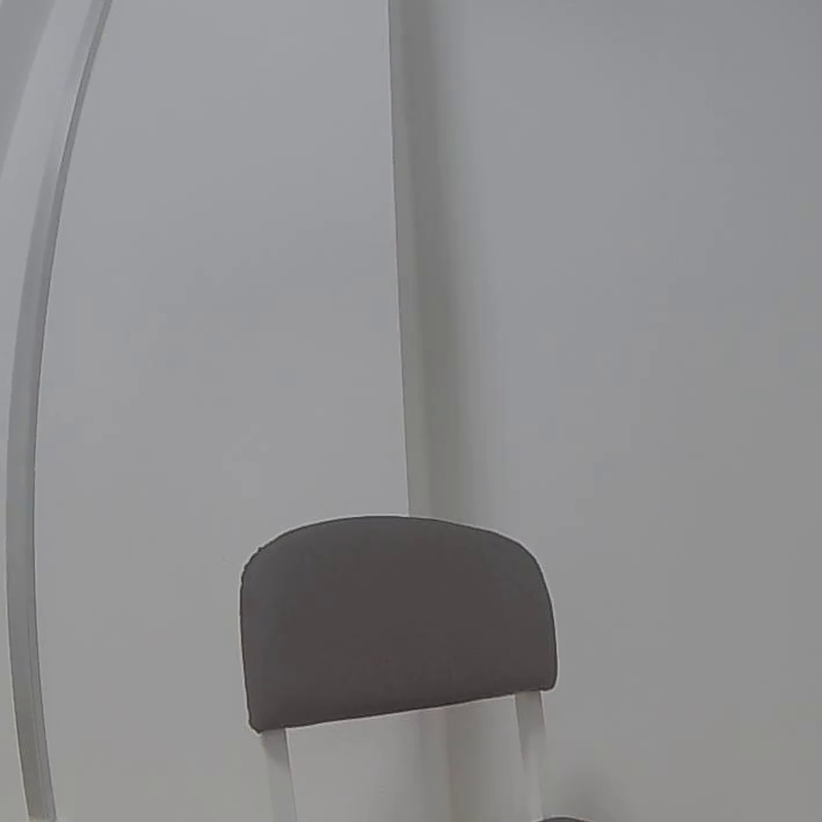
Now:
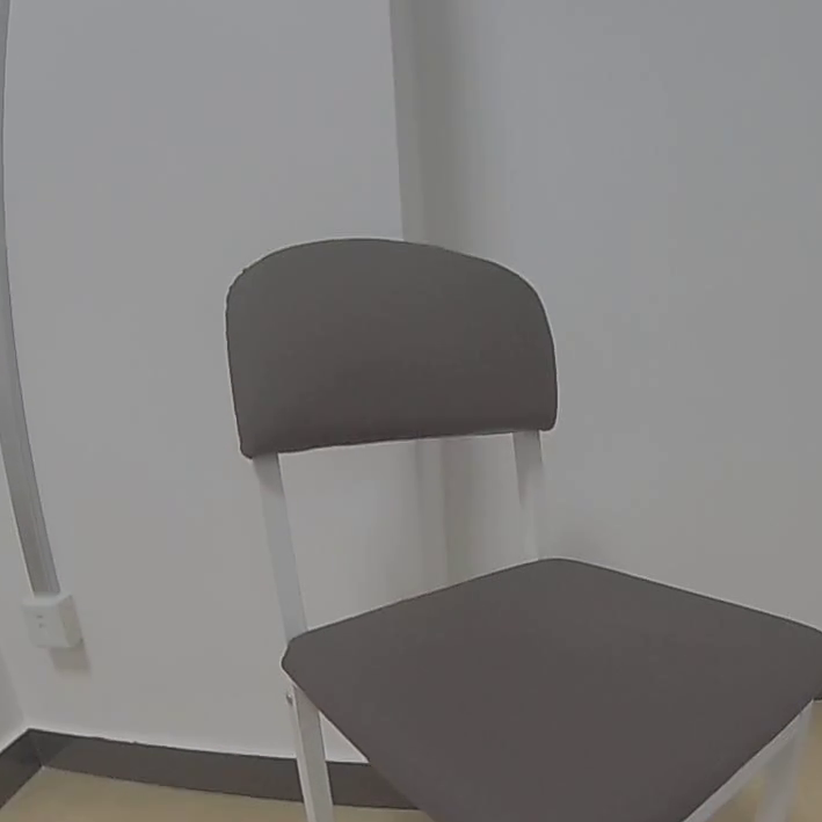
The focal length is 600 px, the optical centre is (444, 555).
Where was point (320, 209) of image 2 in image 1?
[331, 476]
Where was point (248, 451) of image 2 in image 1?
[256, 725]
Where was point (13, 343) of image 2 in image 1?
[32, 573]
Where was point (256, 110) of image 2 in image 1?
[274, 379]
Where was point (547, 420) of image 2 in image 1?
[548, 682]
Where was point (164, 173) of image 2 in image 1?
[187, 430]
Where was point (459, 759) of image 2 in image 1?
out of view
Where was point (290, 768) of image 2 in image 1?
out of view
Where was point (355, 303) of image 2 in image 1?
[362, 582]
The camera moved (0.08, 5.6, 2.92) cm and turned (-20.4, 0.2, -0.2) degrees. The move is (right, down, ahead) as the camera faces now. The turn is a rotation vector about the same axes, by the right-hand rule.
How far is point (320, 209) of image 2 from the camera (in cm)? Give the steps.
Same point in image 1: (331, 476)
Lens distortion: too large to triangulate
Depth by eye ~ 67.9 cm
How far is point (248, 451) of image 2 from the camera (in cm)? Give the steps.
Same point in image 1: (256, 725)
Lens distortion: too large to triangulate
Depth by eye ~ 51.4 cm
